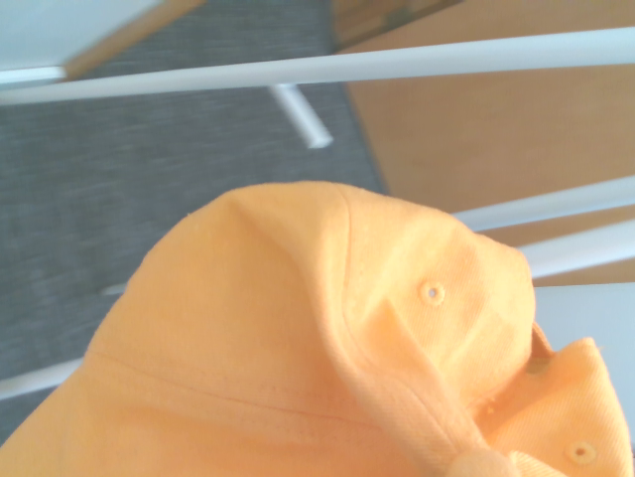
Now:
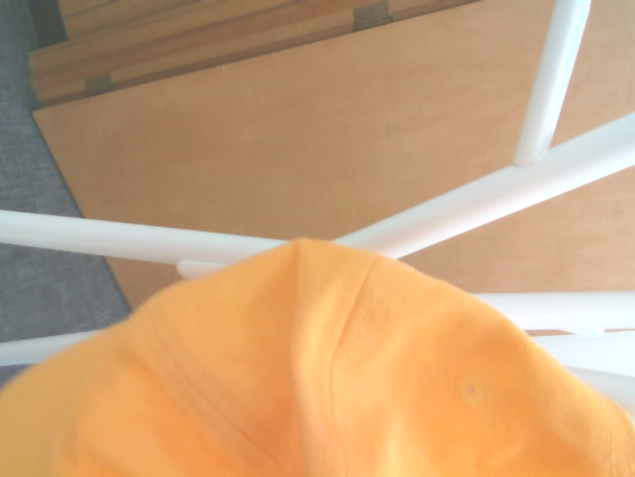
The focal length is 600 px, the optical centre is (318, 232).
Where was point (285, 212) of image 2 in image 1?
[586, 132]
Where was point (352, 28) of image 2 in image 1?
out of view
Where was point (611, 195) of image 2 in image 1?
out of view
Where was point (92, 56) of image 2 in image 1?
out of view
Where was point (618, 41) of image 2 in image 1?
out of view
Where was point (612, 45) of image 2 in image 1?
out of view
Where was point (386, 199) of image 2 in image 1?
out of view
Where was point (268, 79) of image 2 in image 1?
out of view
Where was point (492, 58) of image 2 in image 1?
out of view
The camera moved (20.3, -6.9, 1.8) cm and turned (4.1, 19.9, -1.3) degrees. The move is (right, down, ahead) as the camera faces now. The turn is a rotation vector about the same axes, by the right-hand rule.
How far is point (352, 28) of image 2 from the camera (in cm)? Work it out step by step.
Same point in image 1: out of view, so can't triangulate
Estimated depth ≈ 139.9 cm
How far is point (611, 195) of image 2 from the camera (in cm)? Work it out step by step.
Same point in image 1: out of view, so can't triangulate
Estimated depth ≈ 144.7 cm
